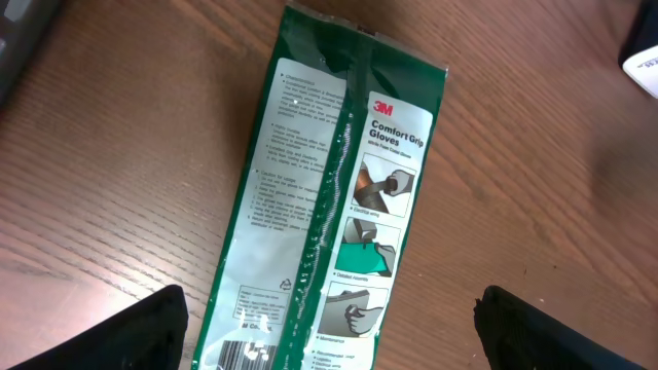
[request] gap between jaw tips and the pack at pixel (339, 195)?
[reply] about 14.7 cm
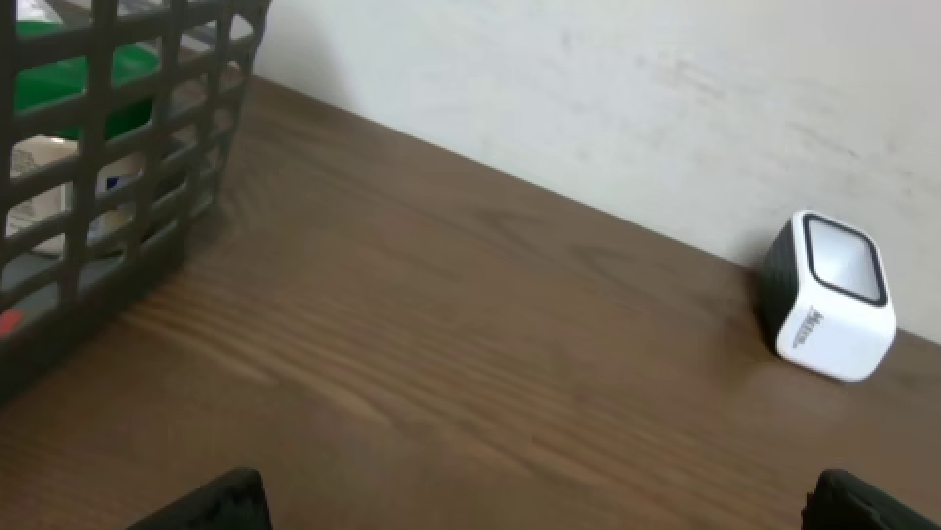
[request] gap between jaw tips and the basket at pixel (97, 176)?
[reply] about 21.4 cm
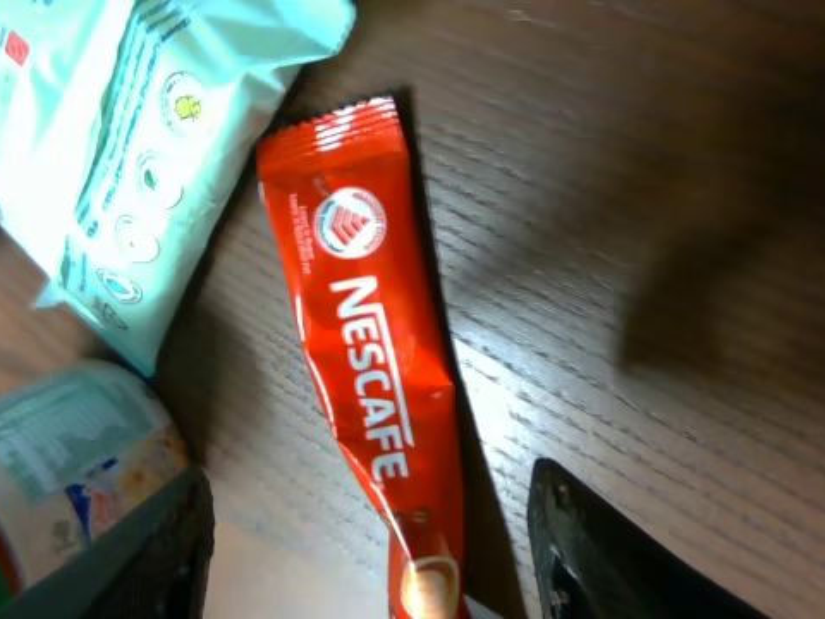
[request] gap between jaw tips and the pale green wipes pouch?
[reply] about 8.1 cm
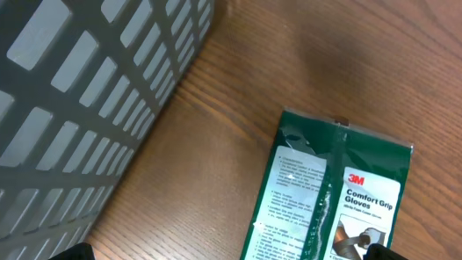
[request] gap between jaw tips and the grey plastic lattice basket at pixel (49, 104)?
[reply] about 9.9 cm
